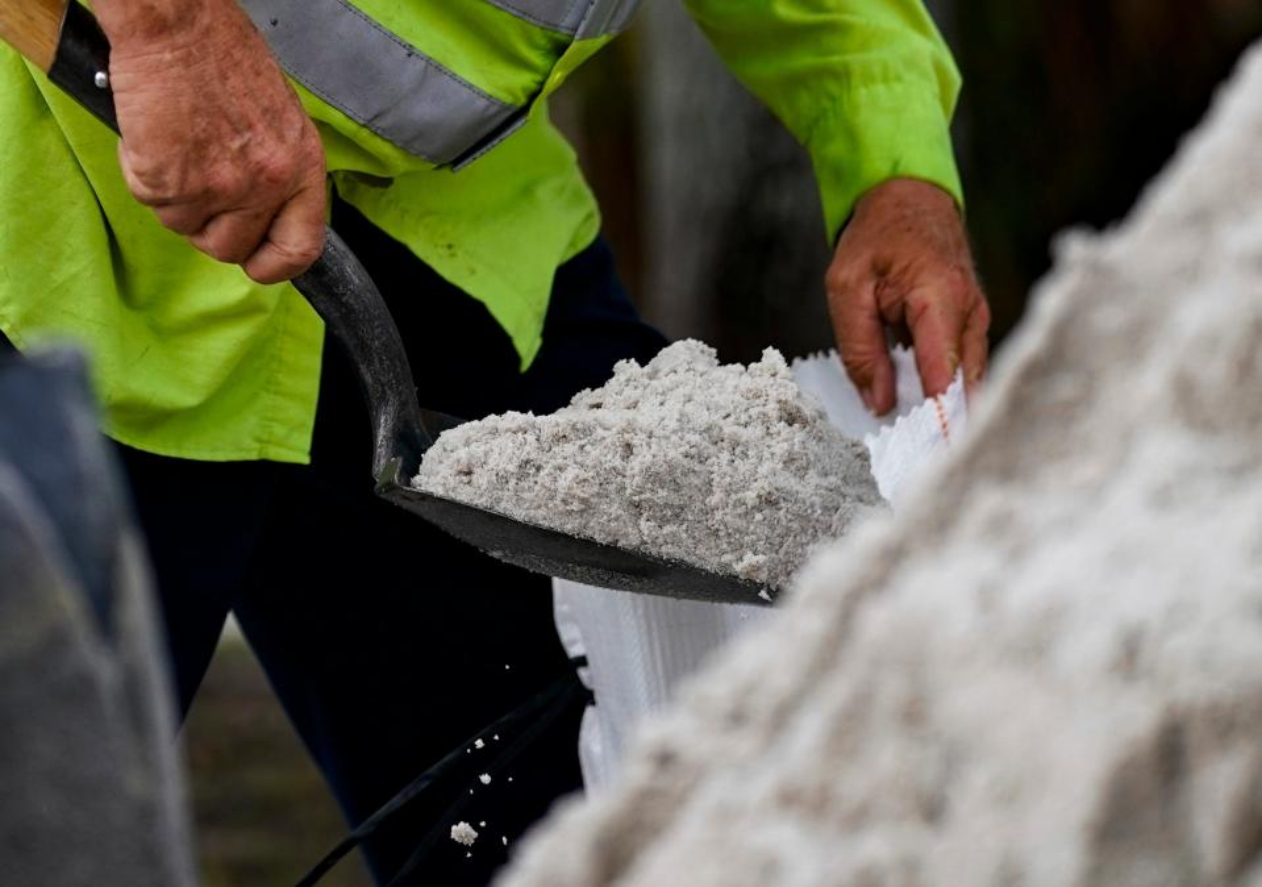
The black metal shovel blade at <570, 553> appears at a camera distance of 5.7 feet.
